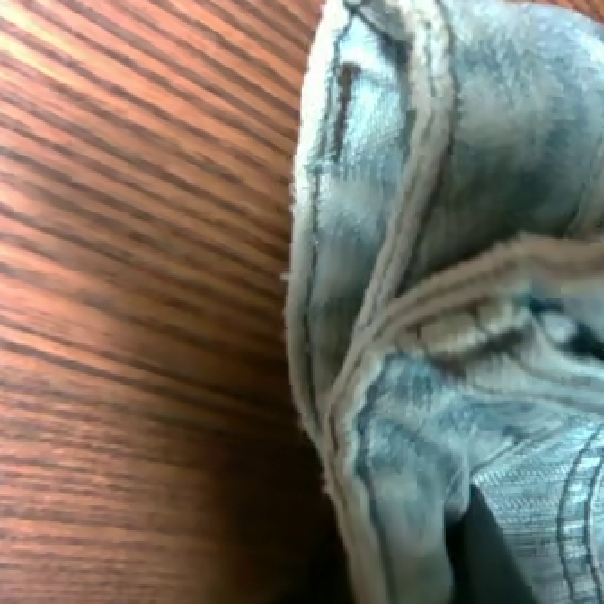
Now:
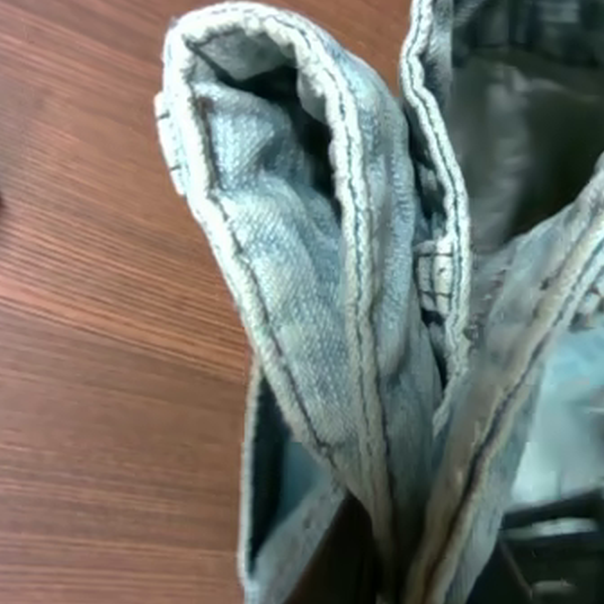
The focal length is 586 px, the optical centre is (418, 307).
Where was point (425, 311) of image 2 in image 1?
moved
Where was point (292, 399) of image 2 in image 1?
moved
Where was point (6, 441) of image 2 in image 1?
out of view
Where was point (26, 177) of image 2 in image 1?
out of view
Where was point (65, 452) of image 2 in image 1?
out of view
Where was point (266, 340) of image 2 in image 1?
moved
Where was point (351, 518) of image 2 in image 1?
on the gripper
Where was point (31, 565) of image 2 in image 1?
out of view
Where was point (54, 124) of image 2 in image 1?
out of view
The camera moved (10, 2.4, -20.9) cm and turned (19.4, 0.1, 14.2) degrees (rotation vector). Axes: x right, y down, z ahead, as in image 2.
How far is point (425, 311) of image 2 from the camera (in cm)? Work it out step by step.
In image 1: it moved, so can't triangulate
Estimated depth ≈ 9.4 cm
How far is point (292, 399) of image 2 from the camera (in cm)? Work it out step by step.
In image 1: it moved, so can't triangulate
Estimated depth ≈ 7.8 cm
